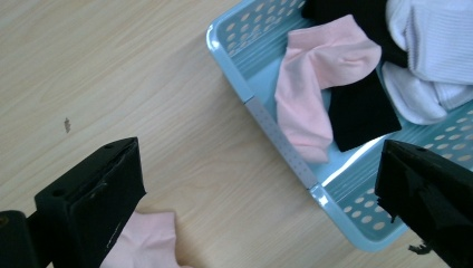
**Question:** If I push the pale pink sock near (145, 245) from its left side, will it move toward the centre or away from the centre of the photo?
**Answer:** Toward the centre

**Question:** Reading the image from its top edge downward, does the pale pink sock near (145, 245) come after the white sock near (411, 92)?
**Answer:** Yes

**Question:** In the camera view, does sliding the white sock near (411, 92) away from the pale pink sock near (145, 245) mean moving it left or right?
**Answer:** Right

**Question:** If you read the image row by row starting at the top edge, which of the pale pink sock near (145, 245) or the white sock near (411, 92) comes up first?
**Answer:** The white sock

